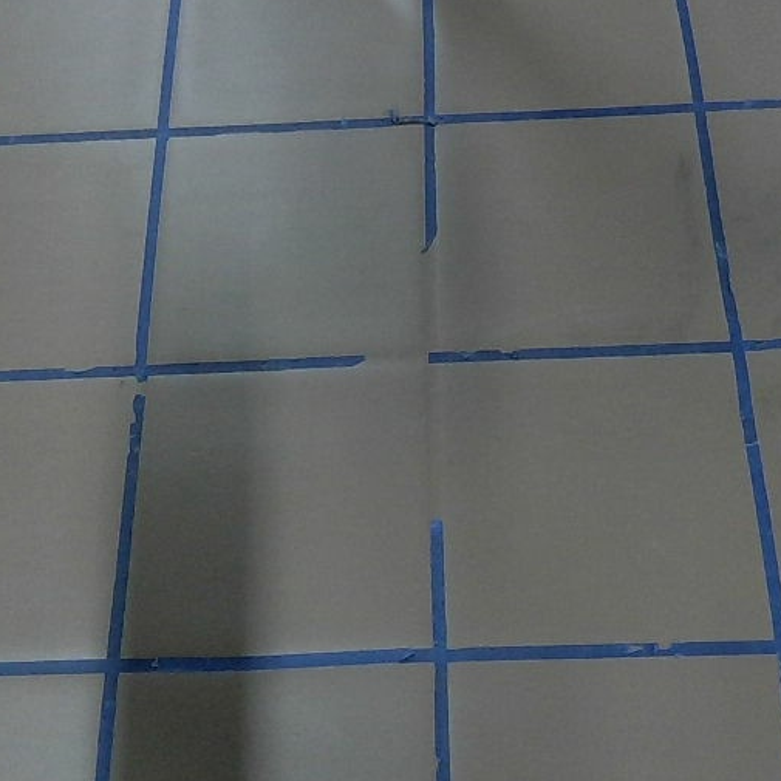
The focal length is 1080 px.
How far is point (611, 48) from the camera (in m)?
0.999
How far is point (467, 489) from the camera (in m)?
0.834
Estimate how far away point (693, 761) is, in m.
0.747
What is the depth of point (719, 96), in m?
0.979
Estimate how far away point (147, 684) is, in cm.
78.9
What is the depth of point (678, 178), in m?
0.942
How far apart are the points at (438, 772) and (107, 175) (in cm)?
59.0
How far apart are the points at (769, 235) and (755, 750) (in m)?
0.417
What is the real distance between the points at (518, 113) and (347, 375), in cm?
29.8
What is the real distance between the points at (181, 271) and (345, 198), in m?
0.156
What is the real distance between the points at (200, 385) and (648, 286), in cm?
38.0
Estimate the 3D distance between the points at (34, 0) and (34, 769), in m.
0.728
